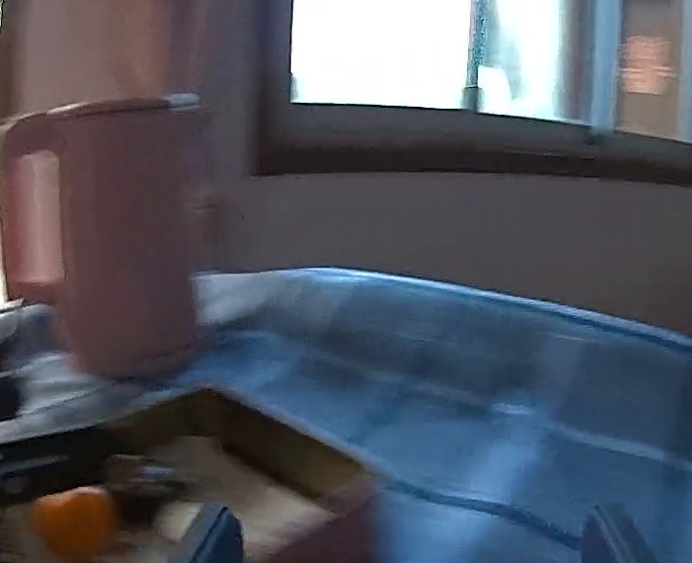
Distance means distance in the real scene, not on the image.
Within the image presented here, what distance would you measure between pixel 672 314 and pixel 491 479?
7.010ft

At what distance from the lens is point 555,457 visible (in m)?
0.348

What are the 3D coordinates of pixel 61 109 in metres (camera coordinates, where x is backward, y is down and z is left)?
(-0.449, -0.147, 0.236)

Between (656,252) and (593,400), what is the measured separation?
1855 mm

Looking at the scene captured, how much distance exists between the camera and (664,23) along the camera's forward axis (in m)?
1.928

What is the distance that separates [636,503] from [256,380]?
11.51 inches

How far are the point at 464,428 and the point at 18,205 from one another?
0.410m

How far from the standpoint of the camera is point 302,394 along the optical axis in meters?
0.448

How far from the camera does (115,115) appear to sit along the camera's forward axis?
445mm

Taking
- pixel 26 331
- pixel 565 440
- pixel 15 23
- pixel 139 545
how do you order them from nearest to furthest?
pixel 139 545 < pixel 565 440 < pixel 26 331 < pixel 15 23

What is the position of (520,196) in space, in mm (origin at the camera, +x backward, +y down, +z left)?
(-1630, -246, -481)

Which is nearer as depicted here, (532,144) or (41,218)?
(41,218)

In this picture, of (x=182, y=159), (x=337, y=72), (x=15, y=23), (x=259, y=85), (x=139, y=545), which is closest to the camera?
(x=139, y=545)

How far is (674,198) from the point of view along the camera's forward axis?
6.417ft

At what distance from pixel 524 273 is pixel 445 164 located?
1.425 ft

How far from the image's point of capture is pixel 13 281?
48.0 centimetres

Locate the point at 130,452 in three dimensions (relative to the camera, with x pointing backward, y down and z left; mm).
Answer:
(-332, 97, 129)

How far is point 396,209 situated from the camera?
1.463 metres

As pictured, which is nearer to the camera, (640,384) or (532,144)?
(640,384)

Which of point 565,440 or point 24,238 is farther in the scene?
point 24,238

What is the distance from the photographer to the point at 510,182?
1.601 m

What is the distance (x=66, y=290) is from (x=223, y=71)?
0.827 m

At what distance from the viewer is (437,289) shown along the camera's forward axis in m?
0.524
